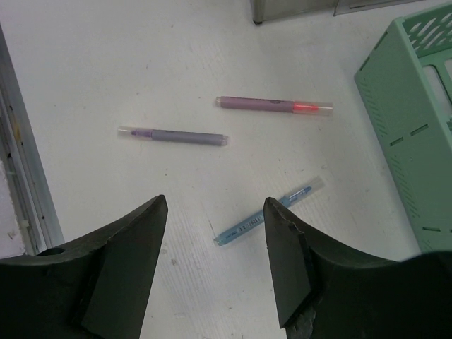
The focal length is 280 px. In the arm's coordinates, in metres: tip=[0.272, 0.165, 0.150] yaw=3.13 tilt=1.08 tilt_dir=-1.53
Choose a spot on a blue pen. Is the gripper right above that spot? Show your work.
Blue pen: at (248, 224)
Where the gripper would land: (231, 214)
Offset right in the picture ≈ 0.016 m
Offset up in the picture ≈ -0.009 m
Picture right, in the arm's axes = (cos(yaw), sin(yaw)) = (cos(3.13), sin(3.13)) = (-1.000, 0.012)
Picture up, in the arm's axes = (-sin(yaw), cos(yaw)) = (-0.012, -1.000)
Move = offset right × picture right + offset up × picture up = 0.016 × (-1.000, 0.012) + (-0.009) × (-0.012, -1.000) = (-0.016, 0.009) m
New position = tip + move = (0.272, 0.165) + (-0.016, 0.009) = (0.256, 0.174) m
Distance to move = √((-0.016)² + 0.009²) = 0.018 m
Lined up (within 0.02 m)? 0.018 < 0.02, so yes
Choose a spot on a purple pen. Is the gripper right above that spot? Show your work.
Purple pen: at (173, 135)
Where the gripper would land: (231, 214)
Offset right in the picture ≈ -0.063 m
Offset up in the picture ≈ 0.083 m
Picture right, in the arm's axes = (cos(yaw), sin(yaw)) = (cos(3.13), sin(3.13)) = (-1.000, 0.012)
Picture up, in the arm's axes = (-sin(yaw), cos(yaw)) = (-0.012, -1.000)
Move = offset right × picture right + offset up × picture up = -0.063 × (-1.000, 0.012) + 0.083 × (-0.012, -1.000) = (0.062, -0.084) m
New position = tip + move = (0.272, 0.165) + (0.062, -0.084) = (0.334, 0.081) m
Distance to move = √(0.062² + (-0.084)²) = 0.104 m
Lined up (within 0.02 m)? 0.104 ≥ 0.02, so no
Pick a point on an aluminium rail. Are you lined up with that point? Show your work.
Aluminium rail: at (21, 176)
Where the gripper would land: (231, 214)
Offset right in the picture ≈ -0.251 m
Offset up in the picture ≈ 0.042 m
Picture right, in the arm's axes = (cos(yaw), sin(yaw)) = (cos(3.13), sin(3.13)) = (-1.000, 0.012)
Picture up, in the arm's axes = (-sin(yaw), cos(yaw)) = (-0.012, -1.000)
Move = offset right × picture right + offset up × picture up = -0.251 × (-1.000, 0.012) + 0.042 × (-0.012, -1.000) = (0.250, -0.045) m
New position = tip + move = (0.272, 0.165) + (0.250, -0.045) = (0.522, 0.120) m
Distance to move = √(0.250² + (-0.045)²) = 0.254 m
Lined up (within 0.02 m)? 0.254 ≥ 0.02, so no
